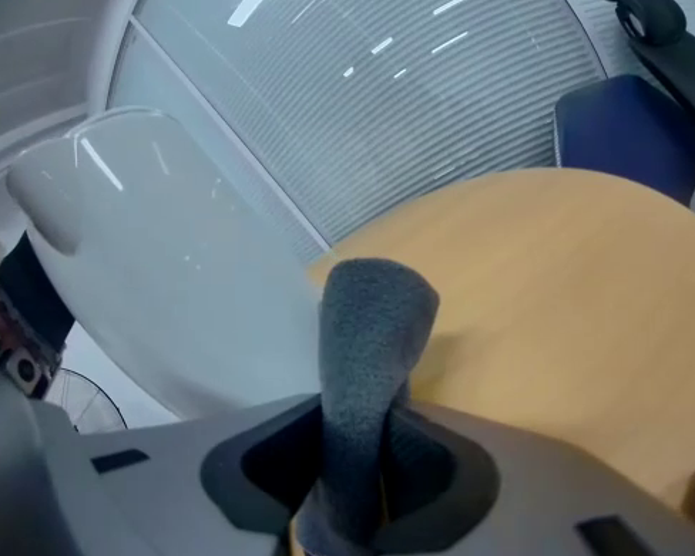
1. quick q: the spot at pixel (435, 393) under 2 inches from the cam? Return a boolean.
false
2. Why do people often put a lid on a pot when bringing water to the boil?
The lid traps heat, so the water boils sooner and uses less energy.
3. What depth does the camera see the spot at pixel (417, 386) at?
The spot at pixel (417, 386) lies at roughly 5.6 inches from the camera.
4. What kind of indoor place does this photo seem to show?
It looks like an office or meeting room with a glass partition and window blinds.
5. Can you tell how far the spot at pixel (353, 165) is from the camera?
From where the picture was taken, the spot at pixel (353, 165) is about 25.0 inches away.
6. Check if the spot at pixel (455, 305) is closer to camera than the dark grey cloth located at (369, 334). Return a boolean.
false
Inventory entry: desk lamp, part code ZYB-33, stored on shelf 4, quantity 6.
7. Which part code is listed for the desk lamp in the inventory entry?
The part code listed for the desk lamp is ZYB-33.
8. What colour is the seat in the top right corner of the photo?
Dark blue
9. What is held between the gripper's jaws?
A piece of soft, dark grey fabric is held between the jaws.
